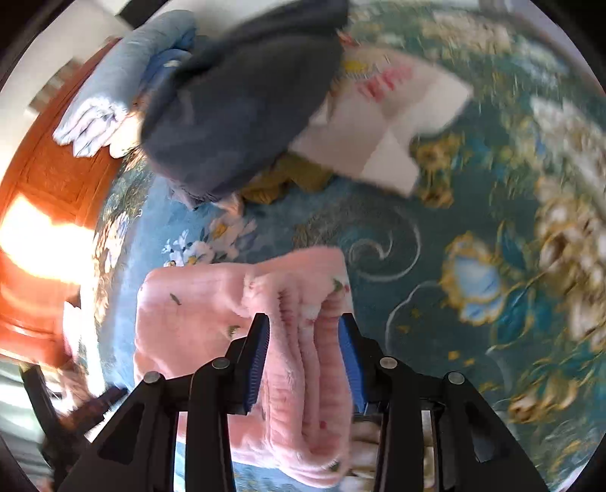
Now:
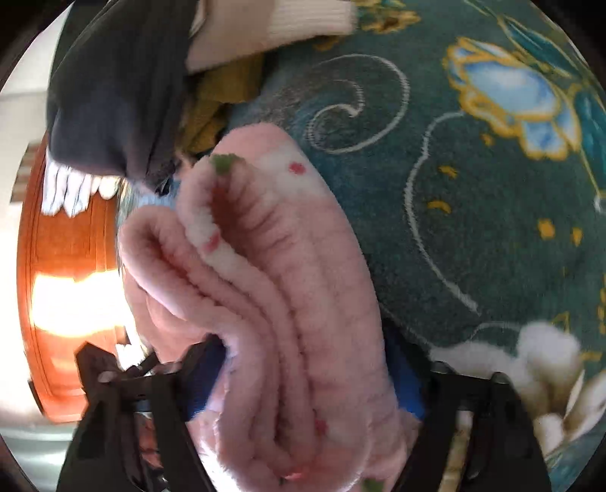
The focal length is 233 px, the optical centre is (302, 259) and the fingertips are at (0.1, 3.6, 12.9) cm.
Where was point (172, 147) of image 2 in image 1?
[234, 188]
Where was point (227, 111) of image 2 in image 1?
[289, 187]
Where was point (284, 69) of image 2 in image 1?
[349, 186]
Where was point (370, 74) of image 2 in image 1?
[402, 234]
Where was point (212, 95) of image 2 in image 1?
[288, 172]
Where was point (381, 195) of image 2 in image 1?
[377, 312]
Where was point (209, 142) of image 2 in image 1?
[265, 200]
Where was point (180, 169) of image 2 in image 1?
[224, 201]
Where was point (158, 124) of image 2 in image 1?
[243, 172]
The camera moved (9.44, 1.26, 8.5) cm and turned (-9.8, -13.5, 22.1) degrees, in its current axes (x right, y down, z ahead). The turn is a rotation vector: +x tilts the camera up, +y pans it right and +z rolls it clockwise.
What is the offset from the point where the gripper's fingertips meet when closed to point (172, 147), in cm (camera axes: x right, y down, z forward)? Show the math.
In image 1: (234, 188)
Lens distortion: too large to triangulate
Depth by eye ≈ 19.2 cm
Right of the camera ≈ -13.4 cm
Down from the camera ≈ -11.5 cm
Offset = (right, down, depth) − fingertips = (-13.4, -11.5, 19.2) − (0.1, 3.6, 12.9) = (-13.5, -15.1, 6.3) cm
Between the fingers? no
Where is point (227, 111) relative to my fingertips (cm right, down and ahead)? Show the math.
In image 1: (289, 187)
Lens distortion: too large to triangulate
Depth by eye ≈ 22.0 cm
Right of the camera ≈ -8.6 cm
Down from the camera ≈ -17.2 cm
Offset = (right, down, depth) − fingertips = (-8.6, -17.2, 22.0) − (0.1, 3.6, 12.9) = (-8.7, -20.8, 9.1) cm
Between the fingers? no
